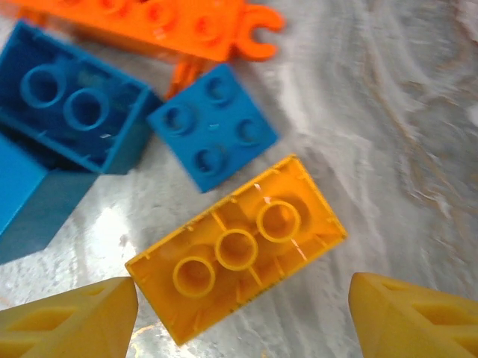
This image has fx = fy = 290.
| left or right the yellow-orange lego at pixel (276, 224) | right |
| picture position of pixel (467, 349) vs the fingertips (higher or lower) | lower |
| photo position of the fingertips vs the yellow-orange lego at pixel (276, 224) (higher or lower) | lower |
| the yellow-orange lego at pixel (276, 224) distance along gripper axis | 12 millimeters |
